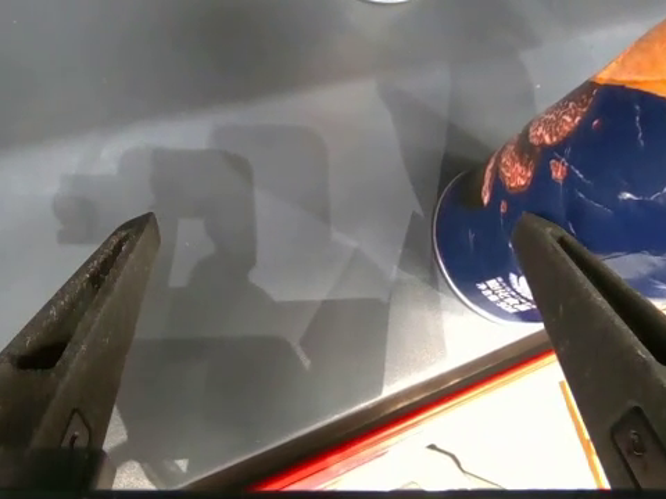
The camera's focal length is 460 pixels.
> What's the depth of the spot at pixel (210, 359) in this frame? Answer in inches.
Estimated at 5.4 in.
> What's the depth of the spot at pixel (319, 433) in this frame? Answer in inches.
Estimated at 5.6 in.
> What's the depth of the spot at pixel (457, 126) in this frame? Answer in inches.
Estimated at 7.3 in.
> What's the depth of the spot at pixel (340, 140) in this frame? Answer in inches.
Estimated at 6.7 in.
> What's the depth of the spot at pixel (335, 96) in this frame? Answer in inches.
Estimated at 6.8 in.
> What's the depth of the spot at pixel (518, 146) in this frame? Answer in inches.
Estimated at 5.5 in.
